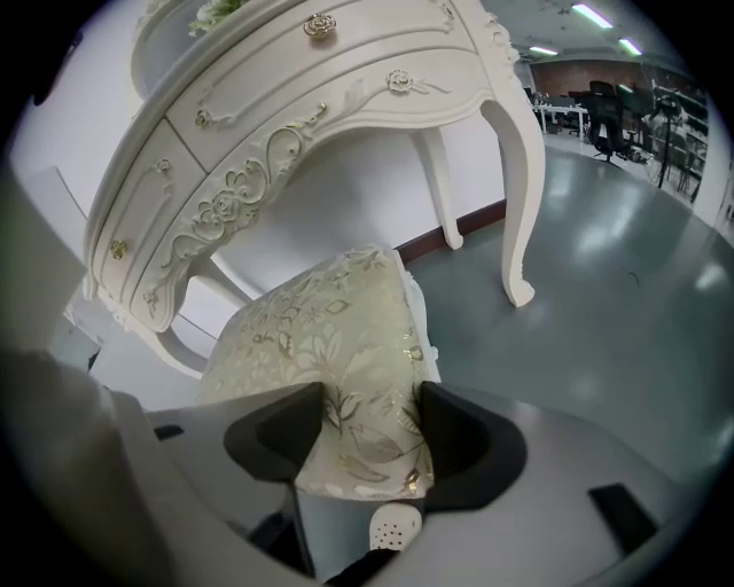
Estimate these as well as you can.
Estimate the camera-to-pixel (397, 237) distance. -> about 74.1cm
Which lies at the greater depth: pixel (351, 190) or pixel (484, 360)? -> pixel (351, 190)
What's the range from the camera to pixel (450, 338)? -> about 49.0cm
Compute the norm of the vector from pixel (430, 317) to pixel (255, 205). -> about 55.1cm
